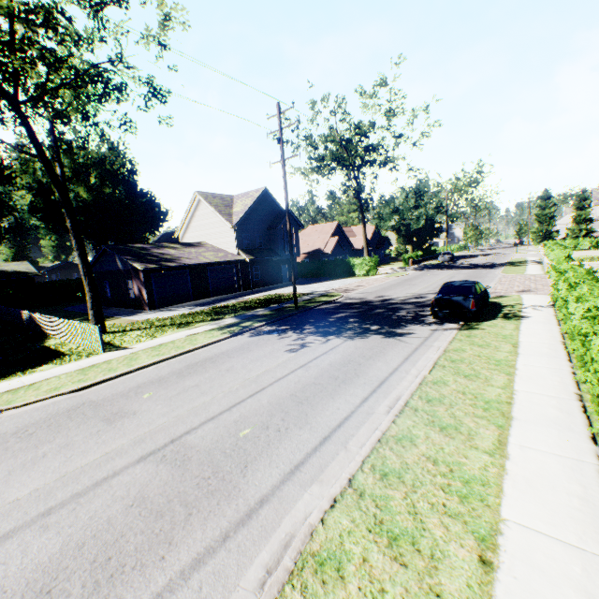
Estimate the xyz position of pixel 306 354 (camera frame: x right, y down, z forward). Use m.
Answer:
(0.25, 1.99, 10.87)

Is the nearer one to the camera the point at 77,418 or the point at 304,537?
the point at 304,537

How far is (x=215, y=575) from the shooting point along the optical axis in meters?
3.53

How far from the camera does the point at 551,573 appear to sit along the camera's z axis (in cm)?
317

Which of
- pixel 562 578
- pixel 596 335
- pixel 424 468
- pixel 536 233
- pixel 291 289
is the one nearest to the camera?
pixel 562 578

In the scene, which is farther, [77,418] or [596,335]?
[77,418]

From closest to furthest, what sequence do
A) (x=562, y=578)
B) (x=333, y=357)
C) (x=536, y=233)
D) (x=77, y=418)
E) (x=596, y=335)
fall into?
1. (x=562, y=578)
2. (x=596, y=335)
3. (x=77, y=418)
4. (x=333, y=357)
5. (x=536, y=233)

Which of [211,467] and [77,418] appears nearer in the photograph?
[211,467]

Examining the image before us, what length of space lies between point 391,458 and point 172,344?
35.9ft

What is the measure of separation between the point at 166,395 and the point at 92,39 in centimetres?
1651

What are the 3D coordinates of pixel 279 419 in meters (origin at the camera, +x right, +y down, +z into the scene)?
(-0.45, 2.71, 6.75)

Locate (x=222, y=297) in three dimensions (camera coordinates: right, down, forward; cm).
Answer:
(-751, -23, 2914)

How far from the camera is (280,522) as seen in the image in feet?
13.7

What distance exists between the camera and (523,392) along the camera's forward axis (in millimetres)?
6797

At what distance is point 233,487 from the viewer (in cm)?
489

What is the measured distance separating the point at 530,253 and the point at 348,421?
59398mm

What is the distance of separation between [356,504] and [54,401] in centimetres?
904

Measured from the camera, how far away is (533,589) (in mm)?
3045

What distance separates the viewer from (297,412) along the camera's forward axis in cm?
700

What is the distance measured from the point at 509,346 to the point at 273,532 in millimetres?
9160

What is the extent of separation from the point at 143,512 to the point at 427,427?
507 cm

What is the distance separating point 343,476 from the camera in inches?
187

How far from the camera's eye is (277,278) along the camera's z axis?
36906 mm
